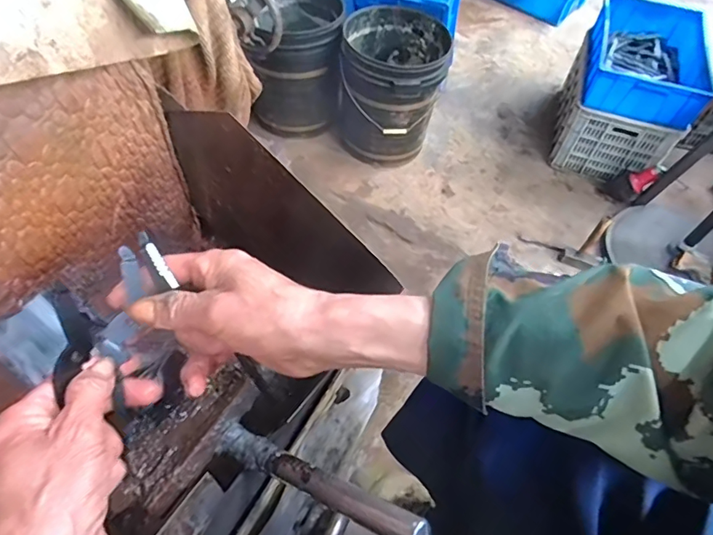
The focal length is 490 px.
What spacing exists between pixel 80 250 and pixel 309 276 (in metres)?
0.231

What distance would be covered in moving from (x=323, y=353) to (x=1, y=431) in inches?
7.00

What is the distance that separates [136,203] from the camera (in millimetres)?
534

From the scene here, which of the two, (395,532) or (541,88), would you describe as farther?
(541,88)

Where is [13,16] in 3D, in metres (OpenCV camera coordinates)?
(-0.257, -0.187, 0.361)

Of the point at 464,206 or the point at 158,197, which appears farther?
the point at 464,206

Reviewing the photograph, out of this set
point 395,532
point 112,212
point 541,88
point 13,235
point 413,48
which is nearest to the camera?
point 395,532

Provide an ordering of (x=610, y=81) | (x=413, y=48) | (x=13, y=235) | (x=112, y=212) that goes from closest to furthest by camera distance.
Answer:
(x=13, y=235), (x=112, y=212), (x=610, y=81), (x=413, y=48)

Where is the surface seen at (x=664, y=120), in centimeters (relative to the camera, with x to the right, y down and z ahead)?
(102.1, -48.8, 160.3)

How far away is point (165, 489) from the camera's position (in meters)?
0.353

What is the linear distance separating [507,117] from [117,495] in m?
2.140

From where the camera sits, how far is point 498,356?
0.289 meters

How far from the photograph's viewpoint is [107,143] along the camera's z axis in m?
0.464

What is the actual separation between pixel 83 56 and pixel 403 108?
131.1 cm

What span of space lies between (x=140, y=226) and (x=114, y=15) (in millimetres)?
220

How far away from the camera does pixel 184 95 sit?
0.589 m

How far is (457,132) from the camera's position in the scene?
6.697ft

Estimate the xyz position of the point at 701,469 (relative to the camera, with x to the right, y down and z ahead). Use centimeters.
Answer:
(20.6, 12.0, 29.2)

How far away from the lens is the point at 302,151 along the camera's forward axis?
1.881 meters

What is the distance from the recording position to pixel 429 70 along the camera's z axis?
1556 mm

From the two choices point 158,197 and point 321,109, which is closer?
point 158,197

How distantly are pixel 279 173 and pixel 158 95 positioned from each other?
150 millimetres

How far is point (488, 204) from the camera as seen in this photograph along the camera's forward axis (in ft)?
5.866
